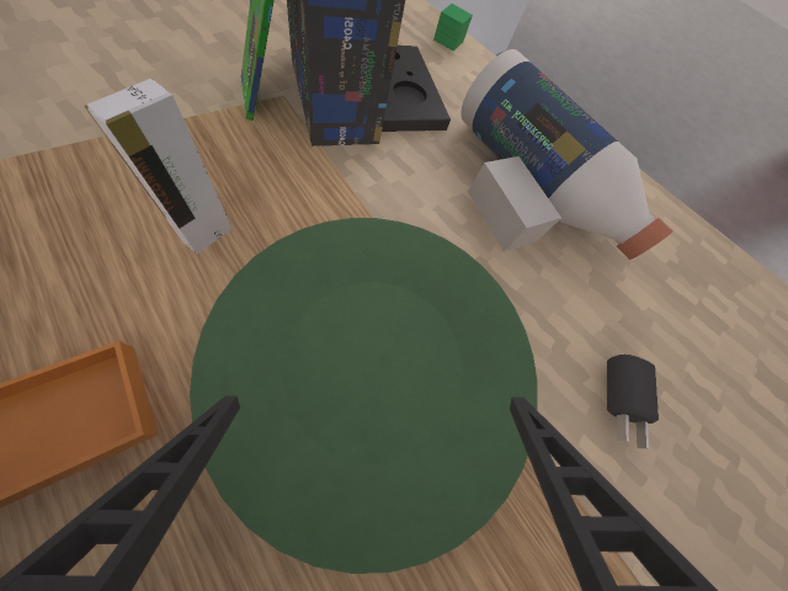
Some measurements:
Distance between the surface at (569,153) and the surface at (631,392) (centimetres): 15.8
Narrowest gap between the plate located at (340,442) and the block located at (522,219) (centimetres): 3.8
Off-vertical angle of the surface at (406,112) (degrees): 89
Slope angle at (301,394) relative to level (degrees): 0
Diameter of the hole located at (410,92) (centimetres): 3.0
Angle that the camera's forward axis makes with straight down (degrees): 27
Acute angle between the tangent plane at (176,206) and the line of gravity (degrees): 0
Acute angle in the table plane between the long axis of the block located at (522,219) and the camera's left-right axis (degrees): 67
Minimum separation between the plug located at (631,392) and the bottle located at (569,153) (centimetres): 7.1
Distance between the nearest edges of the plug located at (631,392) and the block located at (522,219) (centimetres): 9.5
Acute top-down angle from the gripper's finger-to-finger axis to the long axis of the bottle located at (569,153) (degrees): 53
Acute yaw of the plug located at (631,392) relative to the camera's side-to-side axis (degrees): 72
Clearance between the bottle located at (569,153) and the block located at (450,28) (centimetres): 9.4
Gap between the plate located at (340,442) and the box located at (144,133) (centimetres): 3.3
